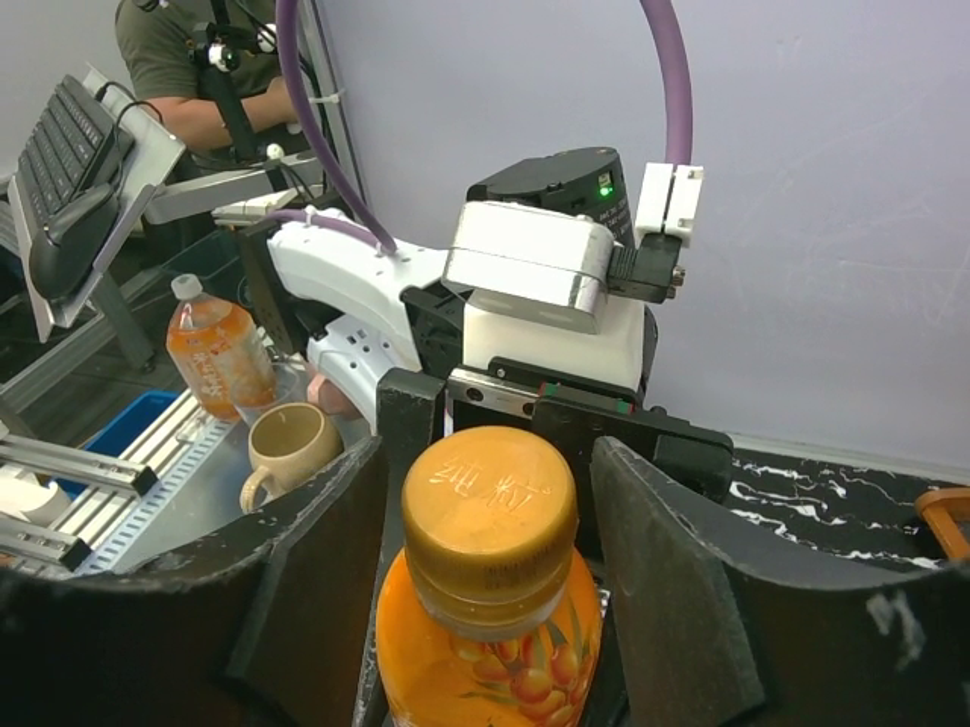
Tell me the width of the cap @ (490, 492) in the real world.
(1) 1.0 cm
(2) 0.5 cm
(3) 1.9 cm
(4) 3.6 cm

4

The beige mug @ (294, 439) from the keyboard @ (68, 155), distance?
(1) 20.1 cm
(2) 62.5 cm
(3) 35.4 cm
(4) 110.3 cm

3

Depth to the beige mug, please.
(1) 67.6 cm
(2) 41.0 cm
(3) 111.5 cm

1

Is the keyboard @ (68, 155) or the cap @ (490, 492) the nearer one?
(1) the keyboard
(2) the cap

2

